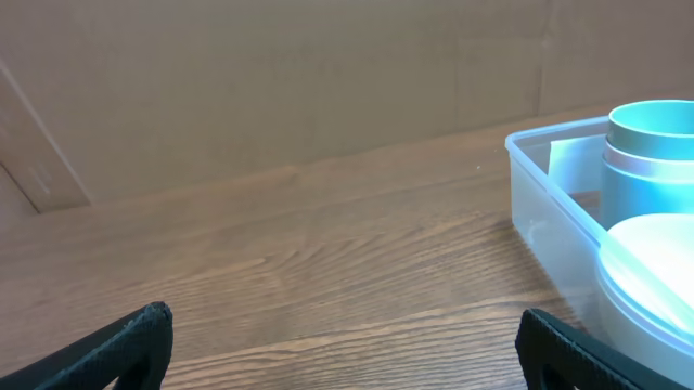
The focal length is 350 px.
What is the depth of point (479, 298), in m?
0.303
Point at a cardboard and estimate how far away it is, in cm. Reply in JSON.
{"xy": [272, 87], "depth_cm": 54.9}
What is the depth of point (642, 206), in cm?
27.7
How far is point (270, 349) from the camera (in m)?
0.294
